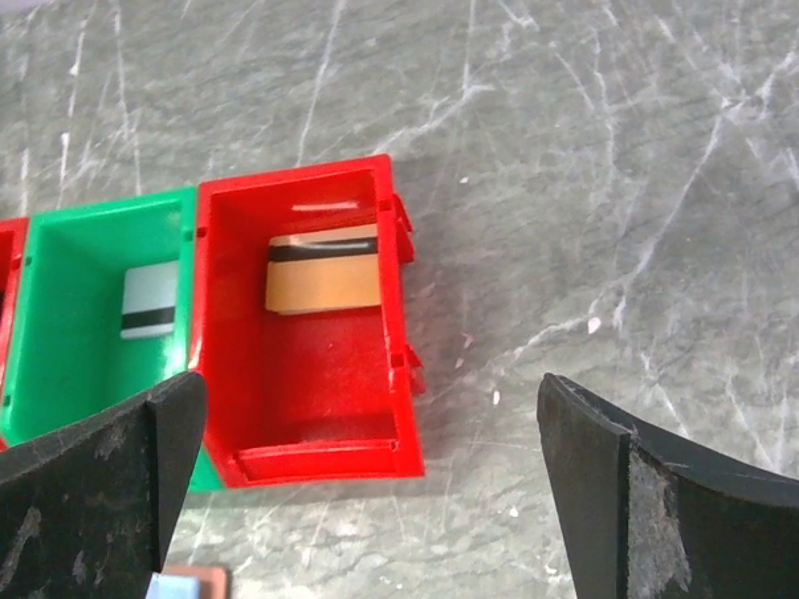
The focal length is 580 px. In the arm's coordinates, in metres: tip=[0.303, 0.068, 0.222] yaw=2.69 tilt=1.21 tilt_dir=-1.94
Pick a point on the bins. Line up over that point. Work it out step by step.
Bins: at (323, 461)
Spot straight below the gripper: (456, 458)
Error right in the picture ≈ -0.070 m
Error up in the picture ≈ -0.004 m
Picture right, in the arm's axes = (cos(yaw), sin(yaw)) = (cos(2.69), sin(2.69)) = (-0.900, 0.436)
Picture up, in the arm's axes = (-sin(yaw), cos(yaw)) = (-0.436, -0.900)
Move = error right × picture right + error up × picture up = -0.070 × (-0.900, 0.436) + (-0.004) × (-0.436, -0.900) = (0.065, -0.027) m
New position = tip + move = (0.303, 0.068) + (0.065, -0.027) = (0.368, 0.041) m
Length of the move = √(0.065² + (-0.027)²) = 0.070 m
Lined up before the move (within 0.02 m)? 0.070 ≥ 0.02, so no
